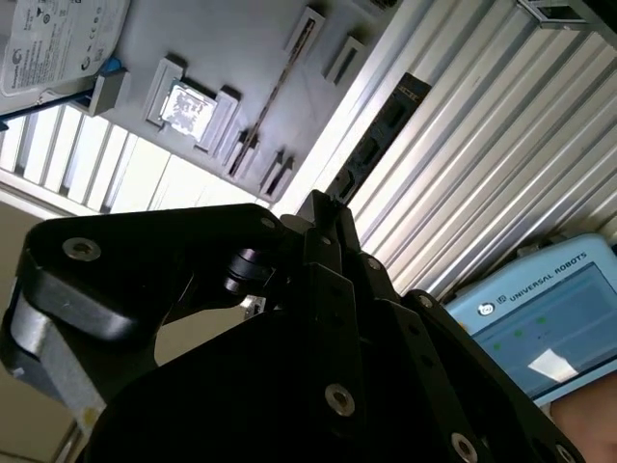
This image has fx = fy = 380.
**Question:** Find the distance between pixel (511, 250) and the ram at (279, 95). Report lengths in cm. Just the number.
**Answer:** 28.3

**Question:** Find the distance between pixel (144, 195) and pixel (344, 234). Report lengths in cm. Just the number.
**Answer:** 28.7

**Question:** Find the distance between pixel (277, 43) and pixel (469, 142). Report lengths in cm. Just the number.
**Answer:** 18.5

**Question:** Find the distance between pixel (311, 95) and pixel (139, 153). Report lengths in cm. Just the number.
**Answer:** 16.2

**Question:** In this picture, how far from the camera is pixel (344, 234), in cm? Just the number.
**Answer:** 13.0

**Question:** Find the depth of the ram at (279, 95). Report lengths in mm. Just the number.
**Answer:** 310

